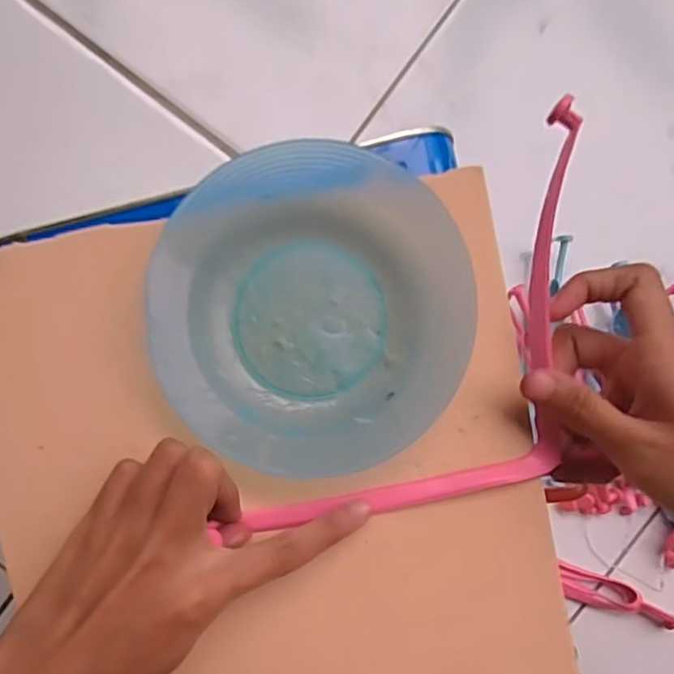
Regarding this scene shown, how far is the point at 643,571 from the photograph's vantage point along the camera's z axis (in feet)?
1.598

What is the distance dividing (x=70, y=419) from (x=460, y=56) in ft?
1.476

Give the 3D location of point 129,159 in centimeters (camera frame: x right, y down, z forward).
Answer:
(-17.7, -14.1, 53.3)

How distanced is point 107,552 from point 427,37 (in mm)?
502

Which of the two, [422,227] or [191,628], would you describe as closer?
[191,628]

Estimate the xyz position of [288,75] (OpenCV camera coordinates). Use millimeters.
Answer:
(-43, -204, 546)

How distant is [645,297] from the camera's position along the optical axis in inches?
9.91

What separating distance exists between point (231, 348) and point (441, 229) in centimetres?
9.8

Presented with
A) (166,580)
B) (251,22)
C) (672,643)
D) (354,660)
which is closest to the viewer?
(166,580)

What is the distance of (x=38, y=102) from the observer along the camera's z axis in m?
0.538

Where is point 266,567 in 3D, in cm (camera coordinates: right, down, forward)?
(-2.8, 9.3, 22.2)

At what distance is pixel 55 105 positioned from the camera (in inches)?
21.19

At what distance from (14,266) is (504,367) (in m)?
0.218

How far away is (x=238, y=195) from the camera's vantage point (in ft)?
0.836

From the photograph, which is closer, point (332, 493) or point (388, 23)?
point (332, 493)

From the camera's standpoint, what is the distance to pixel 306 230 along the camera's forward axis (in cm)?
26.3

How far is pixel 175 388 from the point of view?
240mm

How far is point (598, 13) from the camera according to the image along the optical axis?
0.575m

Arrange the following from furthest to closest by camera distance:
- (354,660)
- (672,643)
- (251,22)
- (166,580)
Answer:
(251,22) → (672,643) → (354,660) → (166,580)

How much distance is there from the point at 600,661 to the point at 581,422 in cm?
36.4

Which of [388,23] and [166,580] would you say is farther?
[388,23]

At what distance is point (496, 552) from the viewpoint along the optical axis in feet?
0.827

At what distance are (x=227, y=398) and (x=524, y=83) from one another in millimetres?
419
